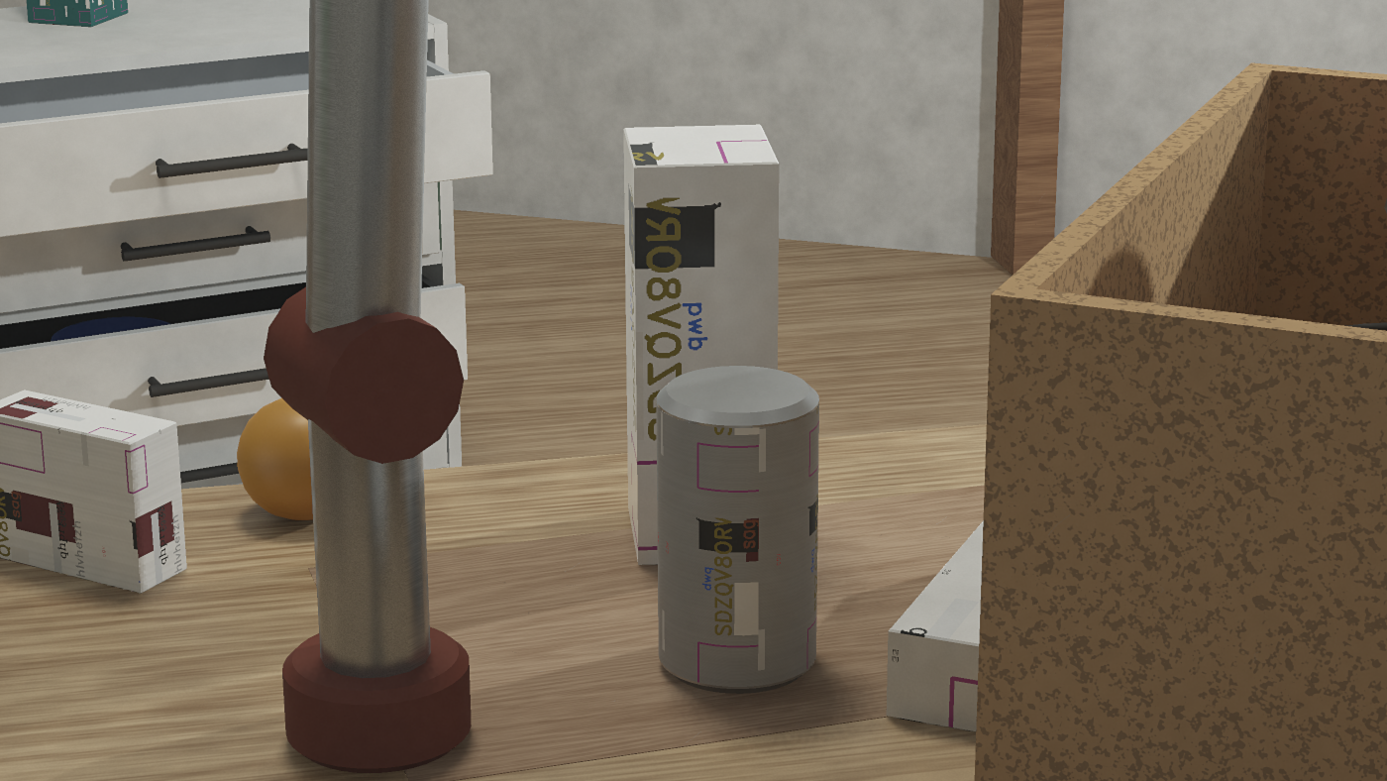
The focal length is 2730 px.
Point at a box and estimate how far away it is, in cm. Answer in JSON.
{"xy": [90, 492], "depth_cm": 121.2}
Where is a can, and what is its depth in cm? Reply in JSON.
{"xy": [737, 527], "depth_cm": 108.8}
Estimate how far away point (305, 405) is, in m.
1.016
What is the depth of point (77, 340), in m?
2.499
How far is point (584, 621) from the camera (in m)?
1.184
